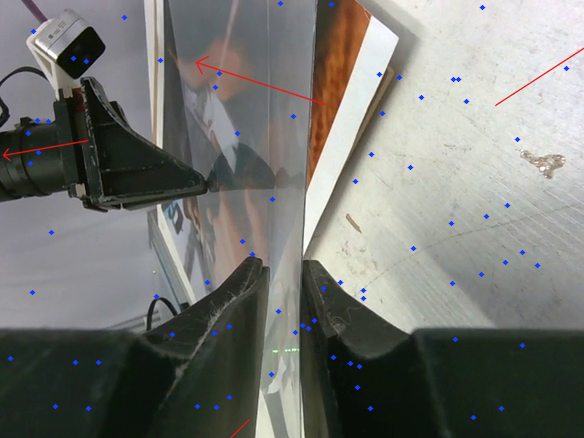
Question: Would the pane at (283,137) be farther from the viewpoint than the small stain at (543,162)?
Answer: yes

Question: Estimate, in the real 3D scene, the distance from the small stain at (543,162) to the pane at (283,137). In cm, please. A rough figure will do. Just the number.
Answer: 13

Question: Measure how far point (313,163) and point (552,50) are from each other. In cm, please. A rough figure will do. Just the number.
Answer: 11

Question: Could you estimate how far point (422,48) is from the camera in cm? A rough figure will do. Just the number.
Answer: 13

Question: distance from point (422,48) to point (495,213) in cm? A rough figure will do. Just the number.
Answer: 6

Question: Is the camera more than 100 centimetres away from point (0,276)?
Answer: no

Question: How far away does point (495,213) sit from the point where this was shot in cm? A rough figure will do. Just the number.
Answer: 12

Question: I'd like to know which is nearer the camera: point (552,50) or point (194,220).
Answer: point (552,50)

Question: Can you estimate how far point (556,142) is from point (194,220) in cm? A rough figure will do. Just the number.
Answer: 37

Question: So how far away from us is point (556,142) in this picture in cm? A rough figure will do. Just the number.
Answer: 10

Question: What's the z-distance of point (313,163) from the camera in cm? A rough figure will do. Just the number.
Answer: 19

